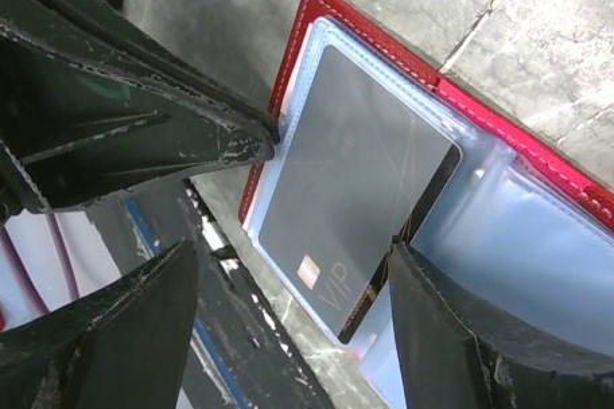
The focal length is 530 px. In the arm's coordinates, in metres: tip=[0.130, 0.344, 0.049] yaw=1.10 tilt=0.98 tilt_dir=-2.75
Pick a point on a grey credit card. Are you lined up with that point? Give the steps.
Grey credit card: at (365, 171)
Spot straight below the gripper: (353, 233)
Offset right in the picture ≈ 0.004 m
Offset up in the picture ≈ 0.021 m
Picture right, in the arm's axes = (cos(yaw), sin(yaw)) = (cos(1.10), sin(1.10)) = (0.454, 0.891)
Picture up, in the arm's axes = (-sin(yaw), cos(yaw)) = (-0.891, 0.454)
Move = offset right × picture right + offset up × picture up = 0.004 × (0.454, 0.891) + 0.021 × (-0.891, 0.454) = (-0.017, 0.013) m
Goal = tip + move = (0.130, 0.344) + (-0.017, 0.013) = (0.113, 0.357) m
Length of the move = √((-0.017)² + 0.013²) = 0.021 m
Lined up (within 0.02 m)? 0.021 ≥ 0.02, so no
